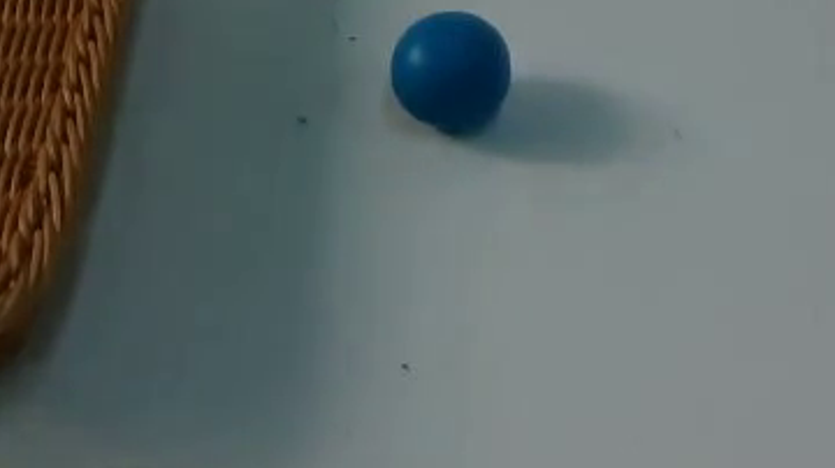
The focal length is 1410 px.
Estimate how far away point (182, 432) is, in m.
0.450
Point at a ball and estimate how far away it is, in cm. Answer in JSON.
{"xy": [451, 70], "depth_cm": 49.6}
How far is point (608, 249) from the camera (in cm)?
47.7
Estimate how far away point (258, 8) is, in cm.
57.6
